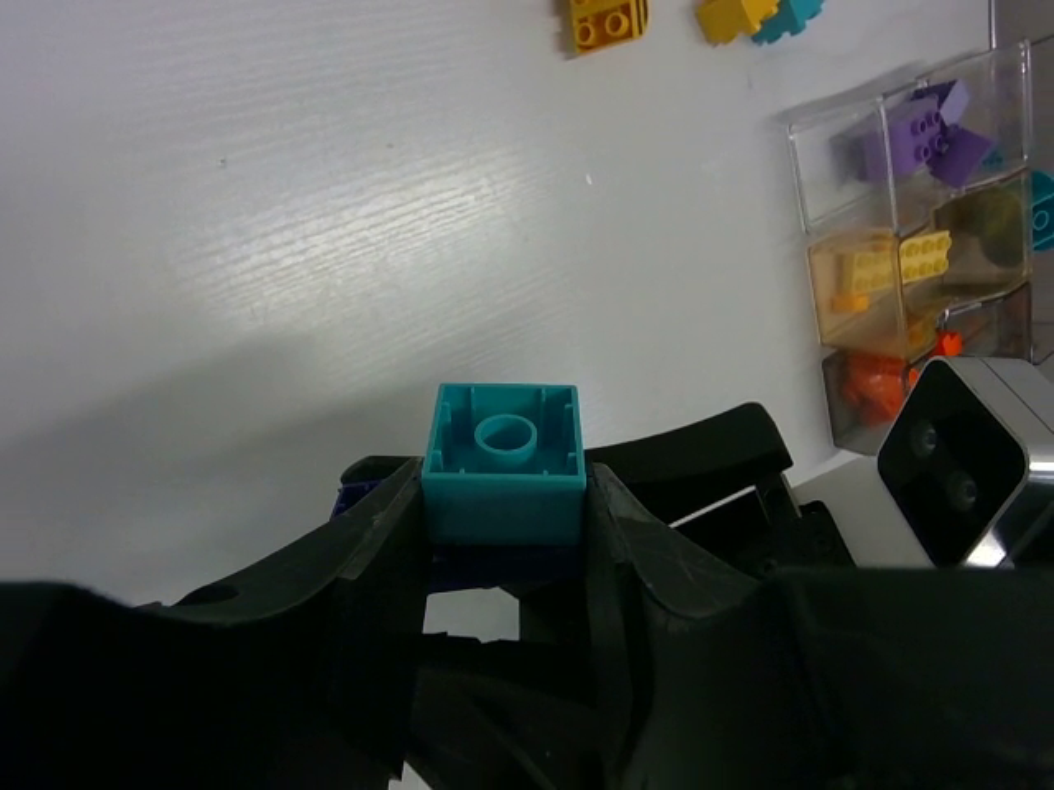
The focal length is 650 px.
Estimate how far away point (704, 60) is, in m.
0.353
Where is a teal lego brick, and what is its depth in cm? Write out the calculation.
Location: (503, 476)
Edge pixels: (425, 463), (583, 465)
Size in pixels = sqrt((583 - 425)^2 + (465 - 463)^2) = 158 px
Real size: about 3.2 cm
Depth = focal length * real size / size in pixels = 650 * 3.2 / 158 = 13.2 cm
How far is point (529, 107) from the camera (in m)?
0.304
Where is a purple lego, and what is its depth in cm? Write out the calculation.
Location: (952, 168)
Edge pixels: (947, 182), (974, 132)
Size in pixels = sqrt((974 - 947)^2 + (182 - 132)^2) = 57 px
Real size: about 3.4 cm
Depth = focal length * real size / size in pixels = 650 * 3.4 / 57 = 38.8 cm
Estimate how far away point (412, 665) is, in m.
0.117
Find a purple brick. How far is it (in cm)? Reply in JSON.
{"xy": [913, 122], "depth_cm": 39.2}
